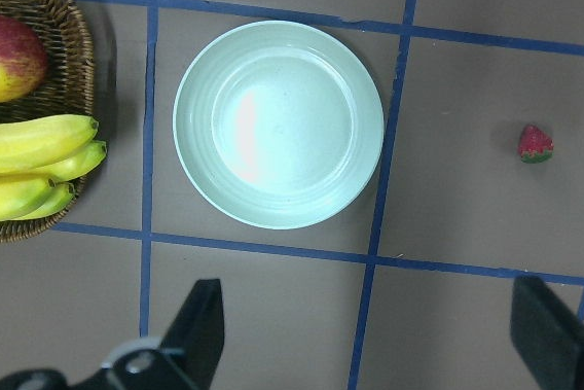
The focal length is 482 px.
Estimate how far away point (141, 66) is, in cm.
45.7
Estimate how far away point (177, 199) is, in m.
0.491
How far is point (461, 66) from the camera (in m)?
0.459
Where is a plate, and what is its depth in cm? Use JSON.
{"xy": [277, 122], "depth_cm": 46.4}
